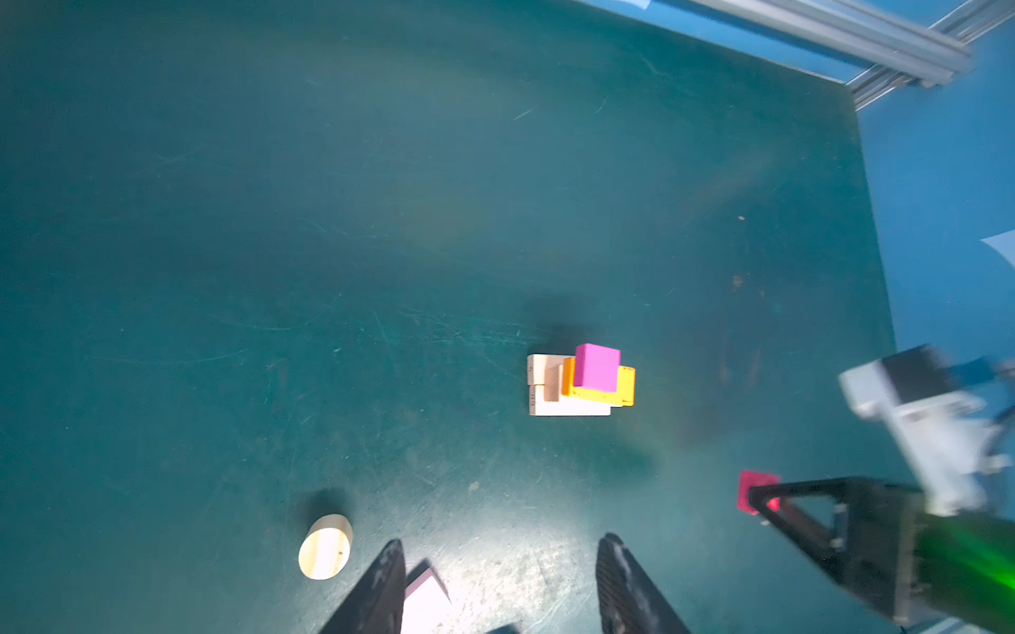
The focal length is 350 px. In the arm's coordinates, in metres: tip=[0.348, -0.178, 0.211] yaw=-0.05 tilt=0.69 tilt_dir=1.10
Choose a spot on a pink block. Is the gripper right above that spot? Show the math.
Pink block: at (597, 362)
Going straight down, the gripper lands at: (416, 457)
Offset right in the picture ~ 0.119 m
Offset up in the picture ~ 0.065 m
Picture right, in the arm's axes = (cos(yaw), sin(yaw)) = (cos(-0.05), sin(-0.05)) = (0.999, -0.050)
Picture up, in the arm's axes = (-sin(yaw), cos(yaw)) = (0.050, 0.999)
Move = offset right * picture right + offset up * picture up = 0.119 * (0.999, -0.050) + 0.065 * (0.050, 0.999) = (0.122, 0.059) m
Target = tip + move = (0.348, -0.178) + (0.122, 0.059) = (0.470, -0.119) m
Length of the move = sqrt(0.122**2 + 0.059**2) = 0.136 m
Lined up (within 0.02 m)? 0.136 >= 0.02, so no
